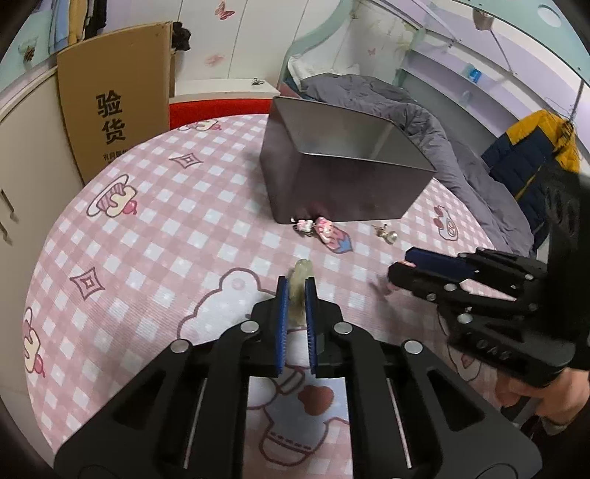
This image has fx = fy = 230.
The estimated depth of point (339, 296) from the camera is 15.3 cm.
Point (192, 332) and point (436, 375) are 12.2 cm apart.
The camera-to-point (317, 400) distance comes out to 10.4 cm.
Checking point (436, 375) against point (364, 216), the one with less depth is point (436, 375).
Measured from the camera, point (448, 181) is 68.1 cm away.
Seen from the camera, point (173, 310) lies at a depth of 11.6 cm.
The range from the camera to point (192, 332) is 11.2 cm.
